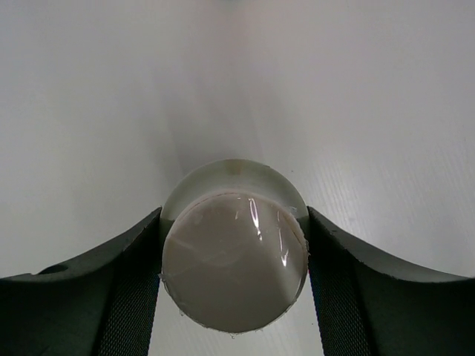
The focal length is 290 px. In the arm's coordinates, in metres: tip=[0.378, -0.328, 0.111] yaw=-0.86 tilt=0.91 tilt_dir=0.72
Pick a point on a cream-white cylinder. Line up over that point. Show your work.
Cream-white cylinder: at (233, 270)
Where the gripper would land: (236, 214)
Error right in the picture ≈ 0.000 m
Error up in the picture ≈ -0.014 m
Picture right, in the arm's axes = (cos(yaw), sin(yaw)) = (cos(-0.86), sin(-0.86)) = (0.652, -0.758)
Picture up, in the arm's axes = (-sin(yaw), cos(yaw)) = (0.758, 0.652)
Move = error right × picture right + error up × picture up = 0.000 × (0.652, -0.758) + (-0.014) × (0.758, 0.652) = (-0.011, -0.009) m
Target = tip + move = (0.378, -0.328) + (-0.011, -0.009) = (0.367, -0.337) m
Length of the move = √((-0.011)² + (-0.009)²) = 0.014 m
Lined up to begin with (within 0.02 m)? 0.014 < 0.02, so yes
